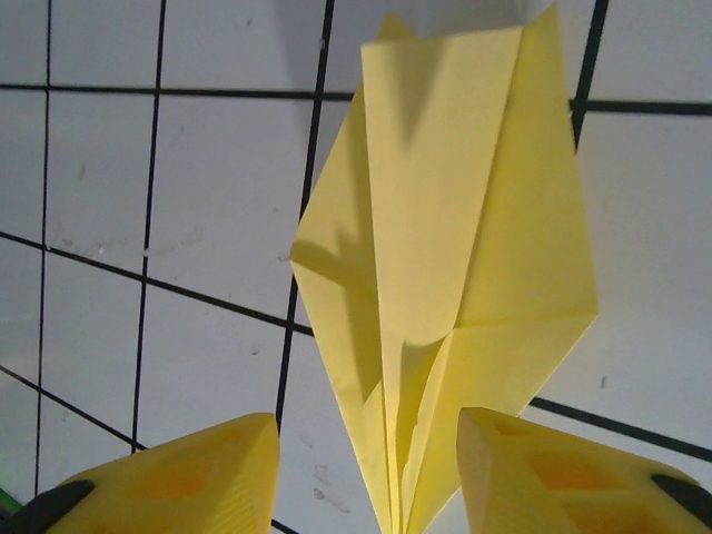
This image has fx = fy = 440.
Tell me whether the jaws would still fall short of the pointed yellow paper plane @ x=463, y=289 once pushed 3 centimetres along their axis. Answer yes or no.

Yes

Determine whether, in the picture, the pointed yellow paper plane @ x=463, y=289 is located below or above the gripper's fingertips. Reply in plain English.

The pointed yellow paper plane @ x=463, y=289 appears above the gripper's fingertips in the picture.

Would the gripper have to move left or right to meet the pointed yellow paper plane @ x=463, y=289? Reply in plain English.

From what I can see, right.

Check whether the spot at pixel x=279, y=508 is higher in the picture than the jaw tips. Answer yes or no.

No.

